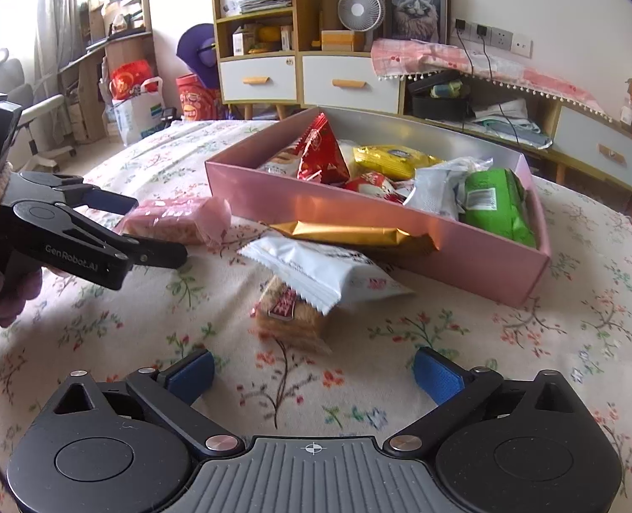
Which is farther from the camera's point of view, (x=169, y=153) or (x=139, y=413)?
(x=169, y=153)

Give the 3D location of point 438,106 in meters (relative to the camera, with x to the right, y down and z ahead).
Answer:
(0.401, -0.502, 0.897)

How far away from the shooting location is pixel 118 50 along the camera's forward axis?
1.315 m

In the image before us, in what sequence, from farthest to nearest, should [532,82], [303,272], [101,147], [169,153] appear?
[101,147], [532,82], [169,153], [303,272]

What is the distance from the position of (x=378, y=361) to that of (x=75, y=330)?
0.192 metres

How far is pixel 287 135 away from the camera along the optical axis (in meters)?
0.318

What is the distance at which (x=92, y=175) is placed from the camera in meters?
0.371

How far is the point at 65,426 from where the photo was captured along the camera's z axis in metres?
0.046

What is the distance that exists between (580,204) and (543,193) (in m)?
0.065

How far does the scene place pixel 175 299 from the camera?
182 mm

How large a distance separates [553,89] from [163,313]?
1.160m

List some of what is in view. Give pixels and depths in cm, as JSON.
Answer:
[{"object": "yellow packet", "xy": [394, 160], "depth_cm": 25.3}, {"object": "gold bar", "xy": [347, 233], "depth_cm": 17.1}, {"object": "cracker pack", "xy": [291, 317], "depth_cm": 14.8}, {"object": "red pouch", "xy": [320, 153], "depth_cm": 21.9}, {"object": "green packet", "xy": [497, 204], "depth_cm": 17.9}, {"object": "white packet", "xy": [314, 267], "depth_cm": 13.7}]

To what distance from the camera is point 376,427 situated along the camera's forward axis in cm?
12.3

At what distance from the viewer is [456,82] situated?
0.823m

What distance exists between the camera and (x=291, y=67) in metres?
1.036

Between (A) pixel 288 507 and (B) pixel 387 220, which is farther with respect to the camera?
(B) pixel 387 220

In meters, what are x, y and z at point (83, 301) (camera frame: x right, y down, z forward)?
(-0.169, 0.030, 0.181)

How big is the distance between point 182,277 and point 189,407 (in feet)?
0.477
